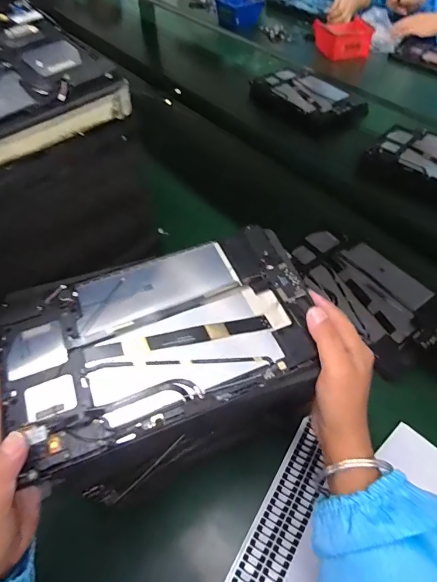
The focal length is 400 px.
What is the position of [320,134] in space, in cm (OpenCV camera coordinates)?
(21.9, -33.5, 85.0)

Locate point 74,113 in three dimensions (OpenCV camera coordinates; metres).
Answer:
(-0.107, -0.133, 0.299)

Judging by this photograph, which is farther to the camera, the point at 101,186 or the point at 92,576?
the point at 92,576

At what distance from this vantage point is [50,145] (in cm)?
30.0

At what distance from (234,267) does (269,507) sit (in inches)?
9.75

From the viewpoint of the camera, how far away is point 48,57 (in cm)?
31.4

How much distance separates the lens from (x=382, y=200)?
83.1 centimetres

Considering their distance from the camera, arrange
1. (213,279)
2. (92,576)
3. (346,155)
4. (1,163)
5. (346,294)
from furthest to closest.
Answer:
(346,155) → (346,294) → (92,576) → (213,279) → (1,163)

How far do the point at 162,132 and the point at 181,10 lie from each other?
863 millimetres

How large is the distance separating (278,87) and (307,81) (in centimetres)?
7.5

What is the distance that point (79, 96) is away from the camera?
298 mm

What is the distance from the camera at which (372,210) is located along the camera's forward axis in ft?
2.793

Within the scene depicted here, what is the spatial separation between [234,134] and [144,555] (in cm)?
74.4

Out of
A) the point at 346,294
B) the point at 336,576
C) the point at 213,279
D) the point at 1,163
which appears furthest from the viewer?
the point at 346,294

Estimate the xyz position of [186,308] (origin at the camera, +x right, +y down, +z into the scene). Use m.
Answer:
(-0.026, 0.014, 0.328)

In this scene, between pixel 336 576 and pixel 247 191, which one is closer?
pixel 336 576

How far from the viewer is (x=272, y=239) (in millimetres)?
373

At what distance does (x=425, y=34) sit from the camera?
42.42 inches

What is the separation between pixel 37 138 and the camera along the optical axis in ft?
0.958

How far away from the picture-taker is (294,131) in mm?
850

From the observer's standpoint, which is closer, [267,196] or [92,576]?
[92,576]

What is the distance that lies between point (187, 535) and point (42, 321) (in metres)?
0.310

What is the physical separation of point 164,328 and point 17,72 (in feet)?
0.736
